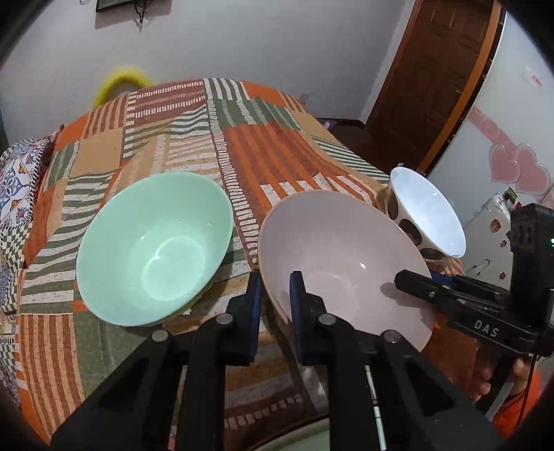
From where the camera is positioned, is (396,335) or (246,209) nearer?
(396,335)

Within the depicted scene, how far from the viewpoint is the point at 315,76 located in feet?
4.458

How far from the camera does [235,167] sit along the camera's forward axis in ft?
0.896

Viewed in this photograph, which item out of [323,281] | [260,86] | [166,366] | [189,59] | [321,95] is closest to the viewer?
[166,366]

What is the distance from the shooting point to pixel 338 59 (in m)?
1.286

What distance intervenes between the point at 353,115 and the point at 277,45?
125.2 cm

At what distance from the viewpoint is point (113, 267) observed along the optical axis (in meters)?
0.142

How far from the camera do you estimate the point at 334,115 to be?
1833 mm

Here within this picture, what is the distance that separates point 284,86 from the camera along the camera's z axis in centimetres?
133.2

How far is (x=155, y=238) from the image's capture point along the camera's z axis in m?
0.181

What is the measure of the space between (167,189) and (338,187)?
198 millimetres

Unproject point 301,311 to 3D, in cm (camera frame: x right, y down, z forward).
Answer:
(1.0, 3.6, 8.3)

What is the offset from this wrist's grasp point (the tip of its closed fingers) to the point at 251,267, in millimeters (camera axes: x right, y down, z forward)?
(-22, 1, 43)

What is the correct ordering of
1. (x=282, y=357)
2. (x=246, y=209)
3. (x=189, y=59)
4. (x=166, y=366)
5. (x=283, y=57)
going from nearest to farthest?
(x=166, y=366) → (x=282, y=357) → (x=246, y=209) → (x=189, y=59) → (x=283, y=57)

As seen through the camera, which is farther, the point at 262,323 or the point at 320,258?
the point at 320,258

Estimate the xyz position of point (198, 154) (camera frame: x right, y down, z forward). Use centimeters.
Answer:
(-11.9, -10.6, 29.5)

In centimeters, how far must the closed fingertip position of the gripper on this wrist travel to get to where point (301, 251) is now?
5.1

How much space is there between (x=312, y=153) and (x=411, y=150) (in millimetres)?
1762

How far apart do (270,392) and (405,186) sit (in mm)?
285

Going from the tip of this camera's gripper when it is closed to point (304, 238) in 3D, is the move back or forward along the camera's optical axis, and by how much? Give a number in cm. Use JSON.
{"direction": "forward", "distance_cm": 4.5}

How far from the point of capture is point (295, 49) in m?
1.087

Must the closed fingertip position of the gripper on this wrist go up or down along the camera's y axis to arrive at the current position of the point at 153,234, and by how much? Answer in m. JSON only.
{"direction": "up", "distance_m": 0.025}

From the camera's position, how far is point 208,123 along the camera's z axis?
0.365 m

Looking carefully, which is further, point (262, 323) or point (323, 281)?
point (323, 281)

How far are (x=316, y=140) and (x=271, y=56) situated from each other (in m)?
1.132

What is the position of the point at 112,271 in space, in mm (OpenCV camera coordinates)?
(-143, 41, 140)

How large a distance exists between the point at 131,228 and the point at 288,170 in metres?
0.205
